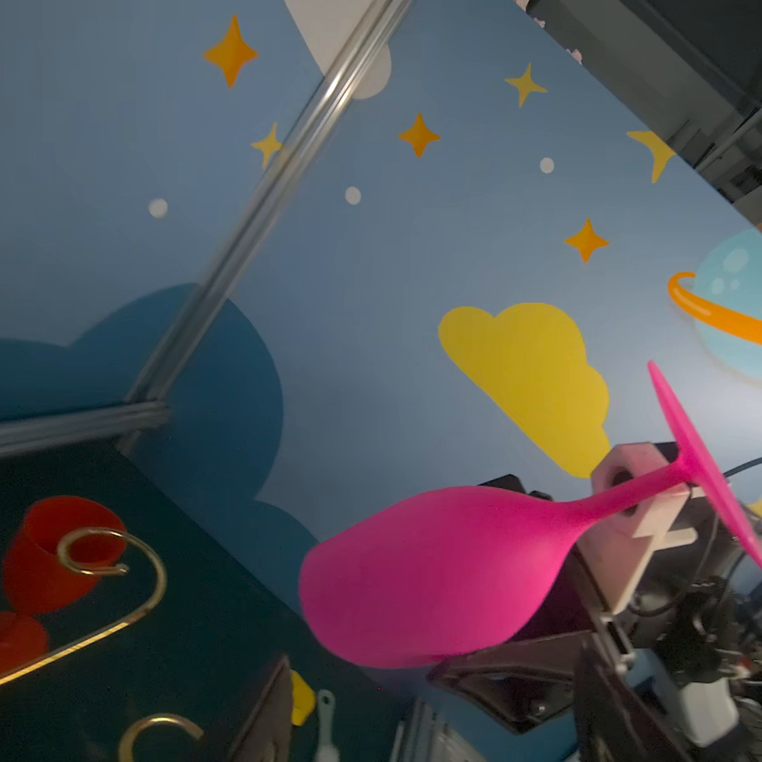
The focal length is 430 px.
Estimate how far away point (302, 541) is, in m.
0.798
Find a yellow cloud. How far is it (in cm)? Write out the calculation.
Position in the image: (520, 353)
Opposite edges: (482, 310), (605, 433)
Apparent span = √((605 − 482)² + (433 − 310)²) = 174 px
True span ≈ 27.3 cm
Distance = focal length × true span / apparent span = 430 × 27.3 / 174 = 67.5 cm
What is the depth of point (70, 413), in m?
0.664
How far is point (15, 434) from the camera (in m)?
0.550
